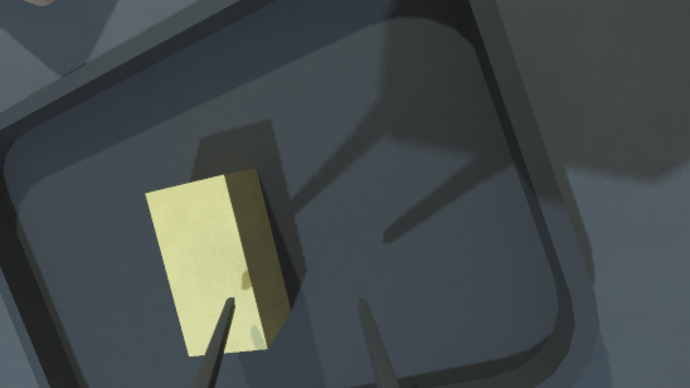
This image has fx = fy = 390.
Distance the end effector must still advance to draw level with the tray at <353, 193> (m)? about 0.03 meters
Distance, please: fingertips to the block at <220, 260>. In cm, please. about 3 centimeters
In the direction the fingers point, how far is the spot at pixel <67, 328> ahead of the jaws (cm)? about 5 centimeters
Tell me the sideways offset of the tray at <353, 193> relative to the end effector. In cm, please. right 2 centimeters
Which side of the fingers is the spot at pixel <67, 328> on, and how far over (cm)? left 11 centimeters
